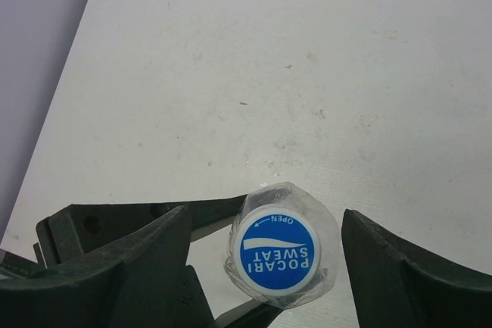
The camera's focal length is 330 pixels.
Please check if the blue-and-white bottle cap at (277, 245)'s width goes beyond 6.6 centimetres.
Nope
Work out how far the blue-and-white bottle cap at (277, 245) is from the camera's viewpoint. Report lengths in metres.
~0.107 metres
